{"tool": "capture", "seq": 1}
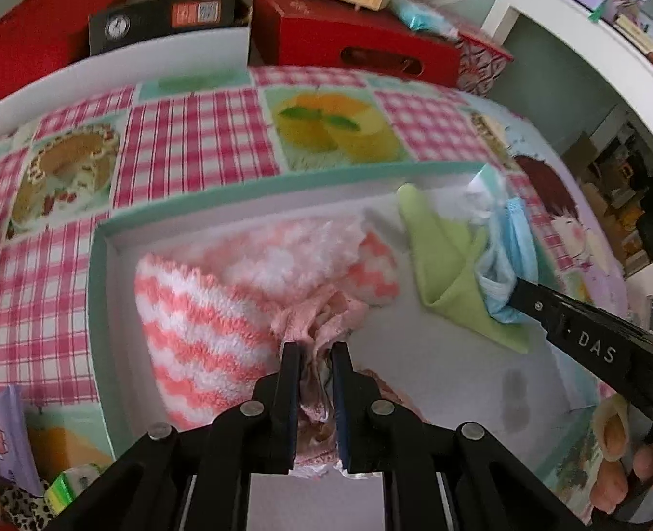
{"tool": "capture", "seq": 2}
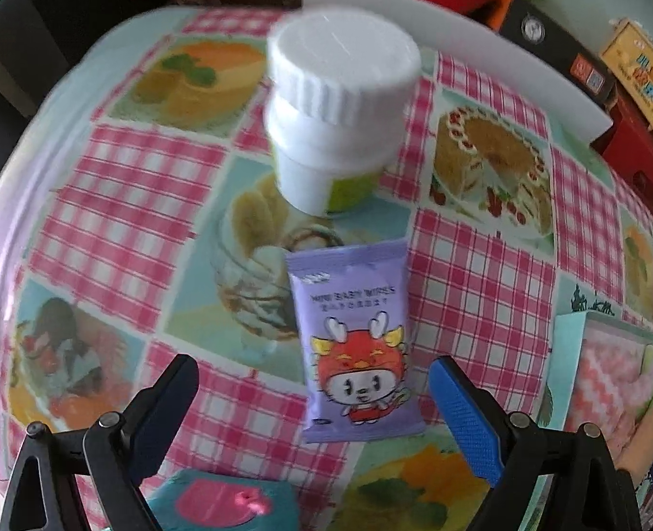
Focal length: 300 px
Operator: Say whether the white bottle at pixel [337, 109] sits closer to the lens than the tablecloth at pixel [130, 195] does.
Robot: yes
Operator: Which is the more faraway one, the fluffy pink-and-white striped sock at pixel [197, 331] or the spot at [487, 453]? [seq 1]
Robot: As for the fluffy pink-and-white striped sock at pixel [197, 331] and the spot at [487, 453], the farther away is the fluffy pink-and-white striped sock at pixel [197, 331].
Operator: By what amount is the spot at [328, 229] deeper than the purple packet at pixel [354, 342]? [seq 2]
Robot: The distance from the camera to the spot at [328, 229] exceeds that to the purple packet at pixel [354, 342] by 1.2 inches.
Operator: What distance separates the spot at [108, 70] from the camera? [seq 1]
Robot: The distance between the camera and the spot at [108, 70] comes out to 8.5 inches.
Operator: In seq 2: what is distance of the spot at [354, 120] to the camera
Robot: The estimated depth of the spot at [354, 120] from the camera is 3.2 inches.
